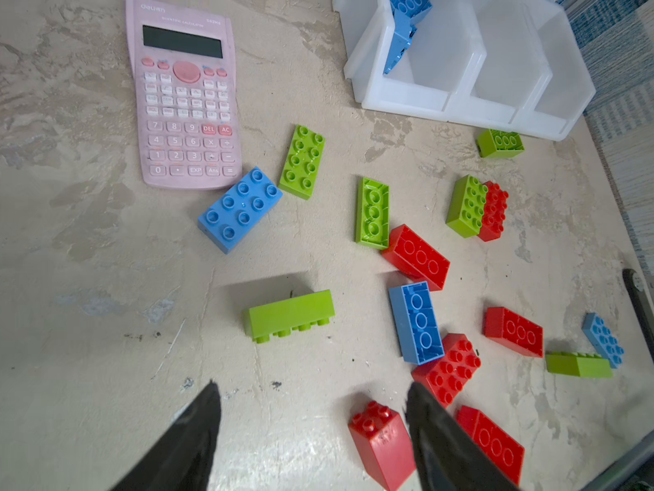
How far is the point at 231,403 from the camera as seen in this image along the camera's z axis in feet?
0.649

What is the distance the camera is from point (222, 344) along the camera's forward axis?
20.3 cm

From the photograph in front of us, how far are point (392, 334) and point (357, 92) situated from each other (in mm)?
240

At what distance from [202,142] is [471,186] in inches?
11.70

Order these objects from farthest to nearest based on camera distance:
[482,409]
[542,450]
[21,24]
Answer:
1. [542,450]
2. [482,409]
3. [21,24]

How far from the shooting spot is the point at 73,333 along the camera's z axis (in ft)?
0.550

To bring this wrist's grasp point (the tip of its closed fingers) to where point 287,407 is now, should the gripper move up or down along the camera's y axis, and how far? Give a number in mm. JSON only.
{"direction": "down", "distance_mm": 68}

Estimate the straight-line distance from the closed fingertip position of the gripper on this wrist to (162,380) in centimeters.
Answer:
14.3

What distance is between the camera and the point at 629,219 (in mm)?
568

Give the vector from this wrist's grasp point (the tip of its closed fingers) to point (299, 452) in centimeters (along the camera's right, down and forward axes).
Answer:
(-1.6, 9.8, 11.5)

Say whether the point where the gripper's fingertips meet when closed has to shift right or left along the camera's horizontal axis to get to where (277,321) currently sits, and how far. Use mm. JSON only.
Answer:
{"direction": "left", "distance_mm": 30}

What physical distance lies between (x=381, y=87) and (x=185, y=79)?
0.593ft

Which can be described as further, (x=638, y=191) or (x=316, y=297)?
(x=638, y=191)

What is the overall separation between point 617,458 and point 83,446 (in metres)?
0.558

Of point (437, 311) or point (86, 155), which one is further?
point (437, 311)

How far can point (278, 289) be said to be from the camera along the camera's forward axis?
9.03 inches

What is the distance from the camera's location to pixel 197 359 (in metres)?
0.194

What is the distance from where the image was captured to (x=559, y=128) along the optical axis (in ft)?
1.382

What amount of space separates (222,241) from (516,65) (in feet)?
1.396

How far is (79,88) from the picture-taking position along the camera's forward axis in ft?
0.644

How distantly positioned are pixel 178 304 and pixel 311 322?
0.097 metres

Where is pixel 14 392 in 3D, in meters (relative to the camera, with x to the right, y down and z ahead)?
(-0.181, 0.080, 0.151)

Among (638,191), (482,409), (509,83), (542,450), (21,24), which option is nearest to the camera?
(21,24)

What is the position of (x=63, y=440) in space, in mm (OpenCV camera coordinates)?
(-155, 107, 157)

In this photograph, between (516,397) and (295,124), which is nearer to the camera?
(295,124)

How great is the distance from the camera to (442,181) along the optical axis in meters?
0.344

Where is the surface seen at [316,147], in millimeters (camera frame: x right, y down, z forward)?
(-12, -89, 265)
